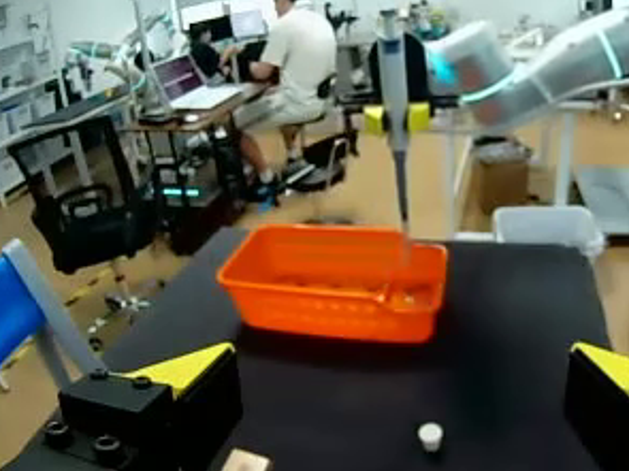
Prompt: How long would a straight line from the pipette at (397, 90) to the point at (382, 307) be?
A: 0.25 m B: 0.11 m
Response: A

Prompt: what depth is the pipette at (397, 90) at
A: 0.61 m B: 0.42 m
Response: B

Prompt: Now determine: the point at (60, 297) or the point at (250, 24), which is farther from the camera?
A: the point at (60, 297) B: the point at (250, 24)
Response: B

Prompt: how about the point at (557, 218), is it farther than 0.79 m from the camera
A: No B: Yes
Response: B

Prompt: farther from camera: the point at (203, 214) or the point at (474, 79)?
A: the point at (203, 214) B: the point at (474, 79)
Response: A

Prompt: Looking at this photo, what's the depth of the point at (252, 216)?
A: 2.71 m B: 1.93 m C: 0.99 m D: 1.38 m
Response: A

